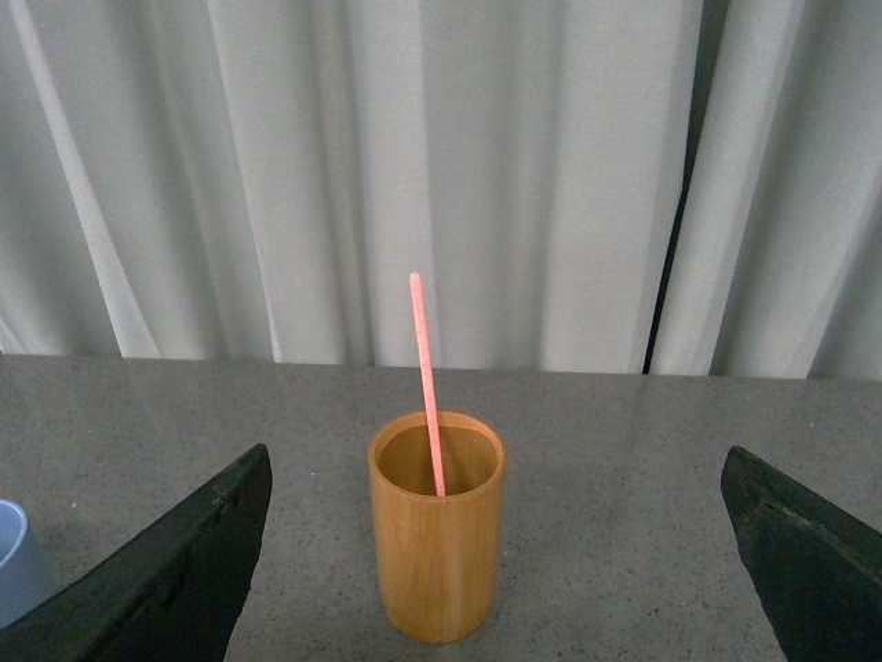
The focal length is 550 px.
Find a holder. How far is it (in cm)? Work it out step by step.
Location: (434, 531)
Edges: (375, 526), (499, 526)
Size in pixels = 499 − 375 = 124 px
Actual size ≈ 7.3 cm
Depth = focal length × actual size / size in pixels = 550 × 7.3 / 124 = 32.4 cm
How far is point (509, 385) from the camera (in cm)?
62.1
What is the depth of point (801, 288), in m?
0.571
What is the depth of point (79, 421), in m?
0.570
